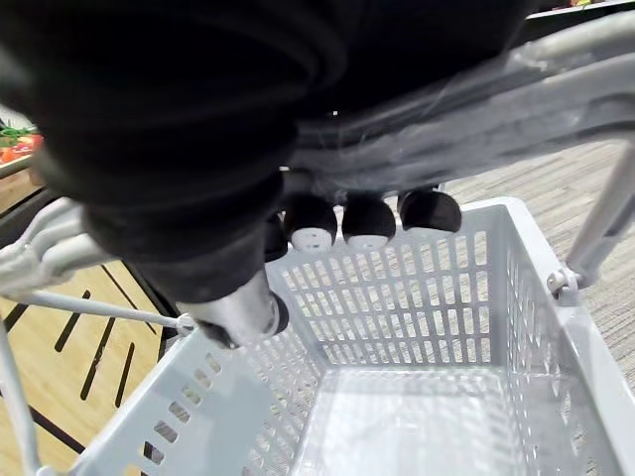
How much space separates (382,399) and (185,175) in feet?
1.230

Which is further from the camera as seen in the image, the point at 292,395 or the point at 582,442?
the point at 292,395

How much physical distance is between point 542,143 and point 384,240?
0.054 metres

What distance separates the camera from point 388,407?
34.6 cm

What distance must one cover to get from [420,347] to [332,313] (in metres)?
0.110

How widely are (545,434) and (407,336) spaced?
6.44 inches

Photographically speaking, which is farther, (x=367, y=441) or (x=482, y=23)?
(x=367, y=441)

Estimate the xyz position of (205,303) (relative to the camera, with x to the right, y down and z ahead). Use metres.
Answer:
(-0.027, 0.014, 0.078)

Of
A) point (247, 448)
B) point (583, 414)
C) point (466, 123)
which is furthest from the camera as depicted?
point (247, 448)

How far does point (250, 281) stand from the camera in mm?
80

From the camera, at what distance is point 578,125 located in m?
0.065

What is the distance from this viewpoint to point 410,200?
11.1 cm

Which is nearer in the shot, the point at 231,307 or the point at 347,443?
the point at 231,307

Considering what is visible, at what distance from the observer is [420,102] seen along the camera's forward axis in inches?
2.69

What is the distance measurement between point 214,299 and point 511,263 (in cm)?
24.7

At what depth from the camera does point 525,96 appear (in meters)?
0.063

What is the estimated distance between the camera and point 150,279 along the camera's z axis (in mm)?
72

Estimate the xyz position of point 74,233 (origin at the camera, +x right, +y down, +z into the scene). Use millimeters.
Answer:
(-78, -5, 100)

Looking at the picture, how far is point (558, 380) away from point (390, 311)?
0.619ft

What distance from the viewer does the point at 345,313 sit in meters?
0.358

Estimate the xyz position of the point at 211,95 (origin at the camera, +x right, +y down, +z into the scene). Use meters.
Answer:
(-0.015, -0.024, 0.047)

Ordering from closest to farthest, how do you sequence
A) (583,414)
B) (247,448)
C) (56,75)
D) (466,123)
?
(56,75) → (466,123) → (583,414) → (247,448)

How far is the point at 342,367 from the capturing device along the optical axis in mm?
410
